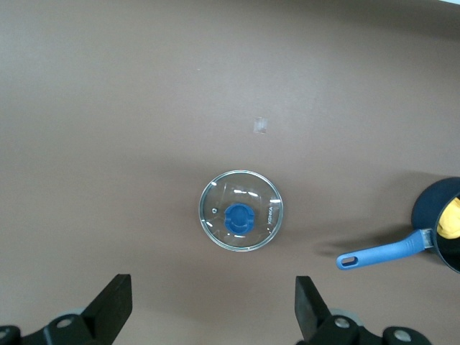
**Question:** If the handle at (381, 253) stays put and the lid at (241, 210) is nudged sideways toward it, is the lid at (241, 210) nudged right or left?
**Answer:** right

**Question:** Should I tell a person facing the camera to turn to their right from the lid at (241, 210) to find the handle at (381, 253)?
**Answer:** no

